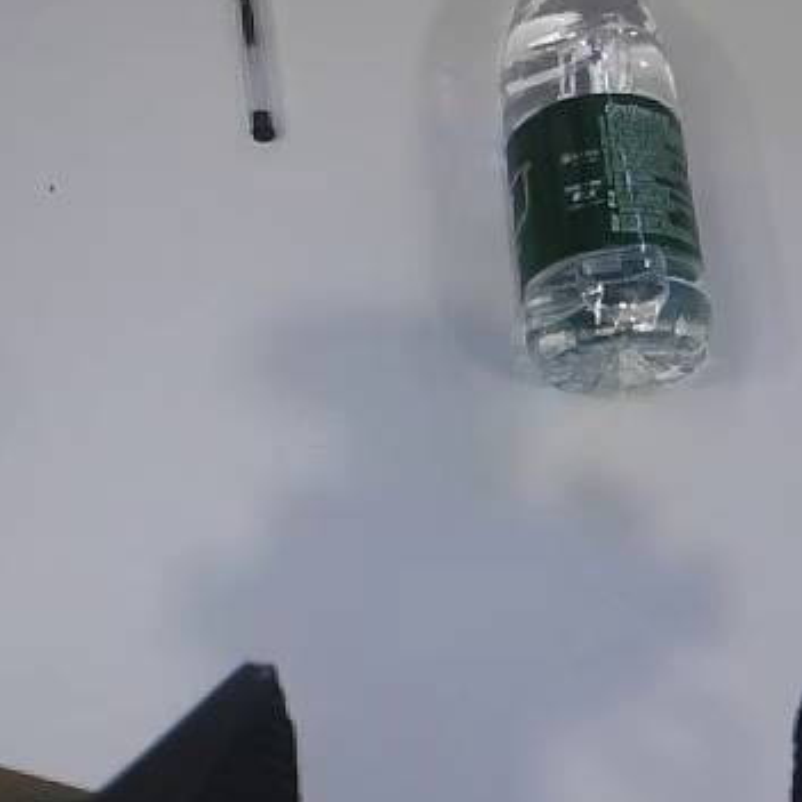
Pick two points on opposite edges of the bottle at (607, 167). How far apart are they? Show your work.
True size ≈ 5.8 cm
Endpoints: (505, 182), (687, 157)
Size in the image = √((687 - 505)² + (182 - 157)²) = 184 px
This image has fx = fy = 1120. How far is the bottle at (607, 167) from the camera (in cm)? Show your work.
Depth = focal length · true size / size in the image = 1120 · 5.8 / 184 = 35.3 cm
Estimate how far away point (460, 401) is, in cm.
38.2
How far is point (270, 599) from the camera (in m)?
0.361
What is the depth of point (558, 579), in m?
0.364
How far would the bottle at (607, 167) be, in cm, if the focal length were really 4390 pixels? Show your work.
Depth = focal length · true size / size in the image = 4390 · 5.8 / 184 = 138.4 cm
